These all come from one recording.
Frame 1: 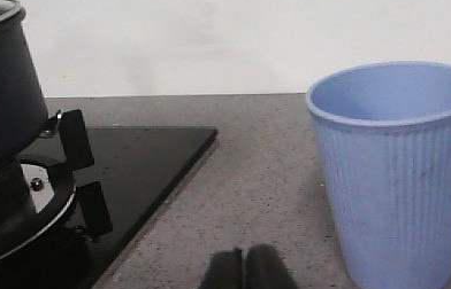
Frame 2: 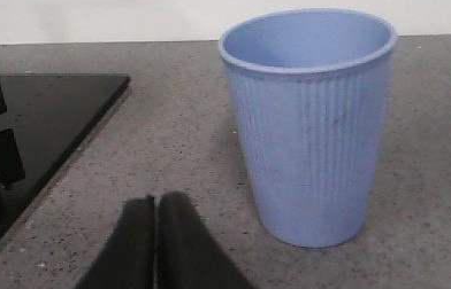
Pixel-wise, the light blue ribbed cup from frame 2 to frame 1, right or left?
Right

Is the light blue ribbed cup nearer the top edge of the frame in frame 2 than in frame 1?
Yes

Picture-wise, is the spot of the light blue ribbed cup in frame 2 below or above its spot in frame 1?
Above

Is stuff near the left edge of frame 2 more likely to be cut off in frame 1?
No

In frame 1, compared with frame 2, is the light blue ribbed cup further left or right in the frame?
Right

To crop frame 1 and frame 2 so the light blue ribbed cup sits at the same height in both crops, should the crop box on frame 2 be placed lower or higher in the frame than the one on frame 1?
Higher

